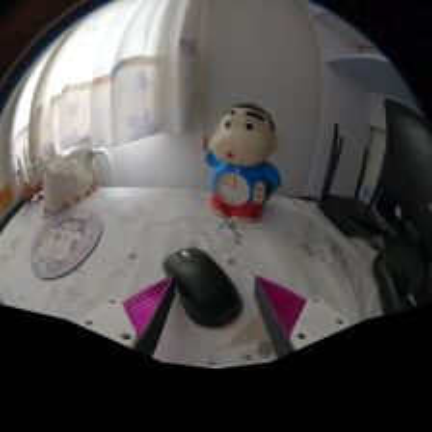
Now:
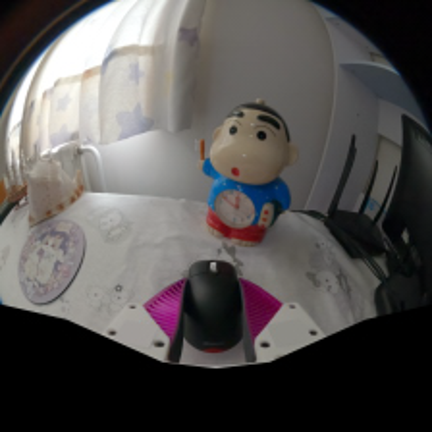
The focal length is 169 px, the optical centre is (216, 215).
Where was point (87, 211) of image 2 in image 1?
[103, 201]
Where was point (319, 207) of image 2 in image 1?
[317, 198]
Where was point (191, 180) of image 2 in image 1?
[197, 177]
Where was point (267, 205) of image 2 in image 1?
[259, 183]
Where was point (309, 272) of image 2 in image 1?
[303, 244]
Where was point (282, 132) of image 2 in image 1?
[266, 123]
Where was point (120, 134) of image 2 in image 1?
[131, 136]
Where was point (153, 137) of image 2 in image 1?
[161, 139]
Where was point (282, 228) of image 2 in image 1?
[278, 209]
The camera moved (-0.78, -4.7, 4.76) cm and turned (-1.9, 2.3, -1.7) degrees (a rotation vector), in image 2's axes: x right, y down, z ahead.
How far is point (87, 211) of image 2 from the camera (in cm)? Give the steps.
Same point in image 1: (103, 201)
Lens distortion: too large to triangulate
Estimated depth ≈ 30.4 cm
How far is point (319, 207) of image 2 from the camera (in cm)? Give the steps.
Same point in image 1: (317, 198)
Lens distortion: too large to triangulate
Estimated depth ≈ 57.3 cm
